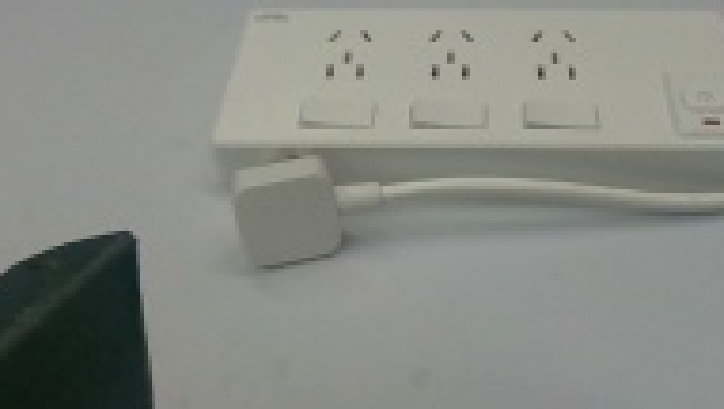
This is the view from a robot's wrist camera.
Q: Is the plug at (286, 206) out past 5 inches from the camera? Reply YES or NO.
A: YES
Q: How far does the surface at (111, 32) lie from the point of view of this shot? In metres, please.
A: Roughly 0.420 metres from the viewpoint.
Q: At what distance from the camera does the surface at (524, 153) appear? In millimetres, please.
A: Its depth is about 311 millimetres.
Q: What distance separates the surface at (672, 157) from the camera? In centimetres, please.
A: Roughly 30.3 centimetres.
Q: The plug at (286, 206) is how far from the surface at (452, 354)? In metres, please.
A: ~0.079 metres
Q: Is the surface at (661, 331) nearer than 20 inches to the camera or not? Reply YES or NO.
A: YES
